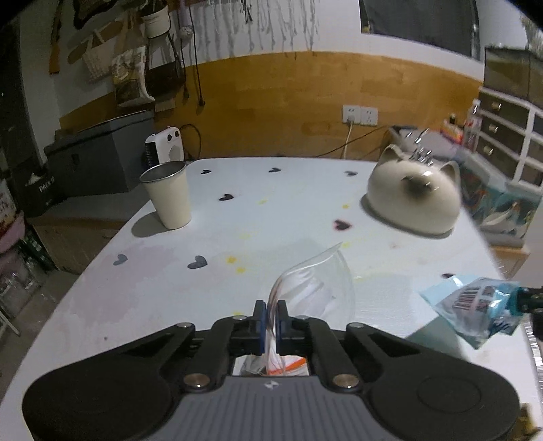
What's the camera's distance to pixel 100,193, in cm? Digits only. 114.9
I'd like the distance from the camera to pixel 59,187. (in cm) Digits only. 118.2
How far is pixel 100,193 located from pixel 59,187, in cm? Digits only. 43.5
